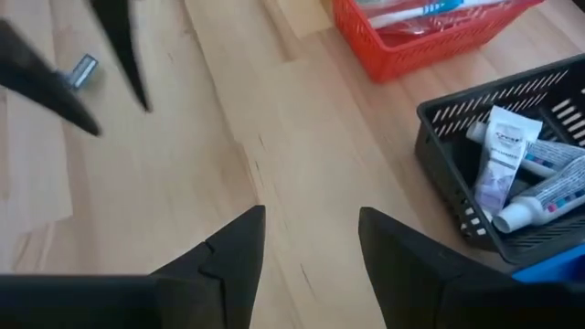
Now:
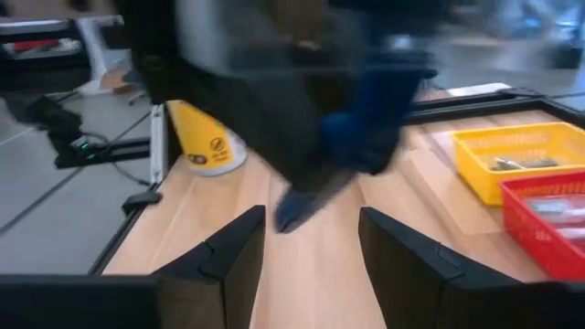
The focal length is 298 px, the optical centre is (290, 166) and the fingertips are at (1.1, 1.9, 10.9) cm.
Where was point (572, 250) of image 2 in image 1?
[377, 42]
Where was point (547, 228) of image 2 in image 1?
[362, 20]
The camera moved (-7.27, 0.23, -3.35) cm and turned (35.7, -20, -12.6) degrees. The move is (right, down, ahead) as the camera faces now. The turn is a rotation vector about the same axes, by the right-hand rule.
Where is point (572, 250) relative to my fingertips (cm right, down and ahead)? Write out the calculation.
In image 1: (377, 42)
Lens distortion: small
Corrected for the turn = (377, 42) rotated by (-35.7, 20, 12.6) degrees = (513, 270)
Parallax in x = 513 − 572 = -59 px
Pixels from centre = 513 − 290 = 223 px
Depth = (focal length × move right − pixels from centre × move ahead) / parallax = (298 × (-7.27) − 223 × (-3.35)) / (-59) = (-2166.46 − (-747.05)) / (-59) = -1419.41 / (-59) = 24.1 cm
Right of the camera ≈ 23.1 cm
Down from the camera ≈ 6.9 cm
From the fingertips = (right, down, depth) − fingertips = (23.1, 6.9, 24.1) − (1.1, 1.9, 10.9) = (22.0, 5.0, 13.2) cm
Between the fingers? no
